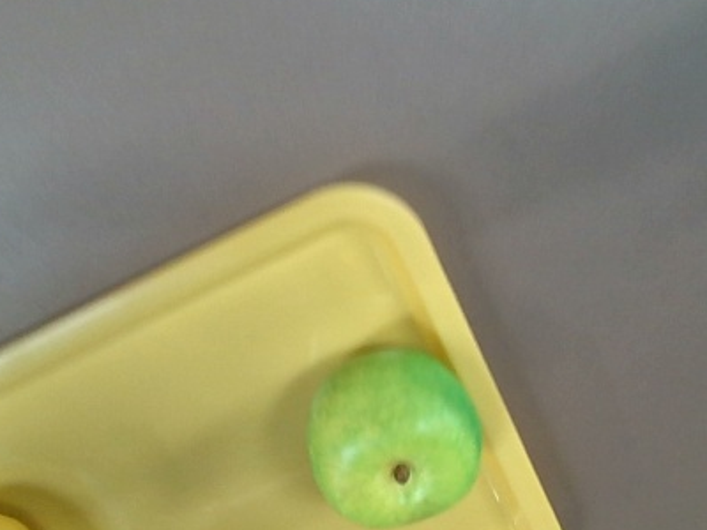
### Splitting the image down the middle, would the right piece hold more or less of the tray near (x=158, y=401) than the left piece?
Less.

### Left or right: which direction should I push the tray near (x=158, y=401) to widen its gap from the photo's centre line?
Left.

